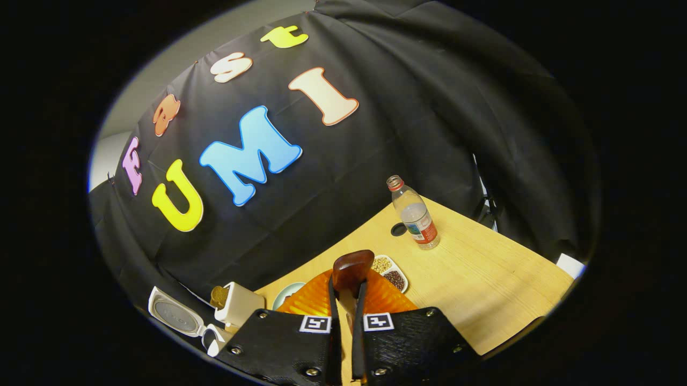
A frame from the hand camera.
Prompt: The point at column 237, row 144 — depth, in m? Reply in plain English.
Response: The range from the camera to the point at column 237, row 144 is 0.528 metres.

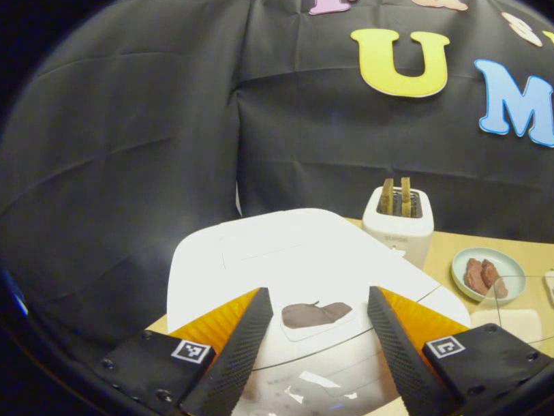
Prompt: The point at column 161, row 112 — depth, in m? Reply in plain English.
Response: The range from the camera to the point at column 161, row 112 is 0.647 metres.

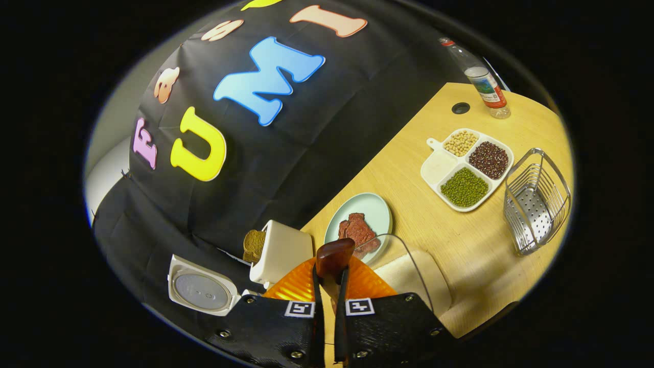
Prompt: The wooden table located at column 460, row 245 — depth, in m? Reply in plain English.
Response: The range from the camera to the wooden table located at column 460, row 245 is 0.163 metres.

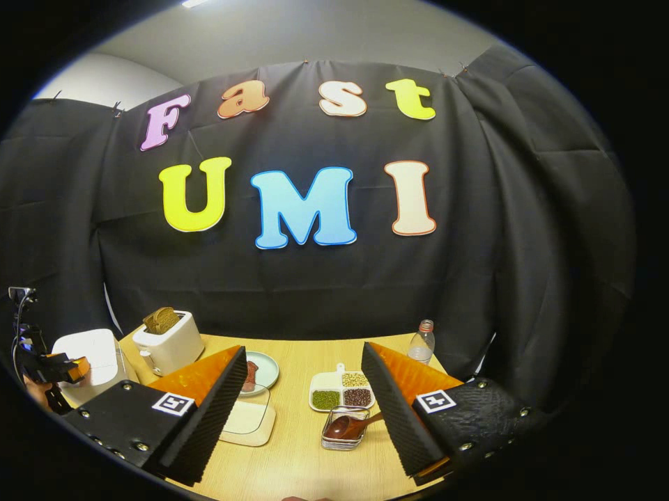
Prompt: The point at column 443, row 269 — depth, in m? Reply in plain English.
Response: The range from the camera to the point at column 443, row 269 is 0.760 metres.

